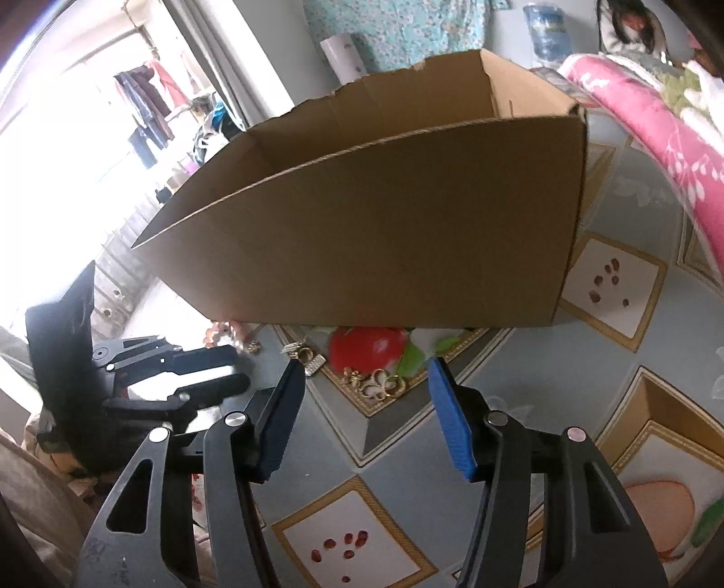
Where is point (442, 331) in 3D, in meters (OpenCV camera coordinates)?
(0.041, 0.019, 0.154)

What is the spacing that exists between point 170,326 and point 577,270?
41.7cm

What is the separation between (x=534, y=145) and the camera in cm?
5.7

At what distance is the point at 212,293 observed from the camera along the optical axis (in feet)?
0.62

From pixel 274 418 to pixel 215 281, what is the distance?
0.423 ft

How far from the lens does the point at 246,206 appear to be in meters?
0.10

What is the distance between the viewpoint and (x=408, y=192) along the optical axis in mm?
81

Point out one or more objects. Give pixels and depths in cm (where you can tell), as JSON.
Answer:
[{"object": "water jug", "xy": [548, 32]}, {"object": "pink blanket", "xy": [642, 126]}, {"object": "tablecloth", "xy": [520, 370], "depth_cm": 12.2}]

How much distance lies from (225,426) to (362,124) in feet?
0.98

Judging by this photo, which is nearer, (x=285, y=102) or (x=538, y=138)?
(x=538, y=138)

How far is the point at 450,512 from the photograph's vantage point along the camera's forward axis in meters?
0.09

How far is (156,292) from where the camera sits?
5.398ft

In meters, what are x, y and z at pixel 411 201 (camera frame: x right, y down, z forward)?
(0.013, -0.030, 0.084)

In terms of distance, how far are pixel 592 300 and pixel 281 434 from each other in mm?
165

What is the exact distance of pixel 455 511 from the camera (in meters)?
0.09

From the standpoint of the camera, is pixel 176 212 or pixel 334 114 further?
pixel 334 114

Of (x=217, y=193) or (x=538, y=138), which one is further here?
(x=217, y=193)

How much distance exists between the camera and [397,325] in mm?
162
